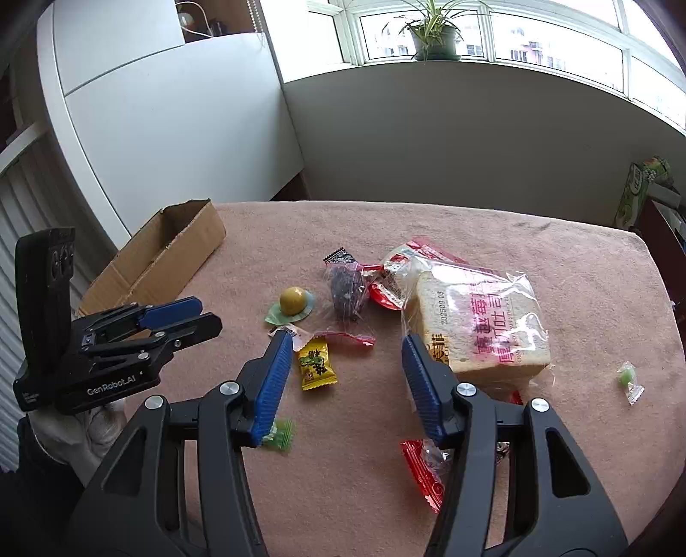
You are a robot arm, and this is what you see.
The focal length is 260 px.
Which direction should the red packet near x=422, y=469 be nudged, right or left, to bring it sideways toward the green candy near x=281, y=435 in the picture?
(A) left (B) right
A
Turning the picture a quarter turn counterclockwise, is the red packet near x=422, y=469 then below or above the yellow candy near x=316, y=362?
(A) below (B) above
B
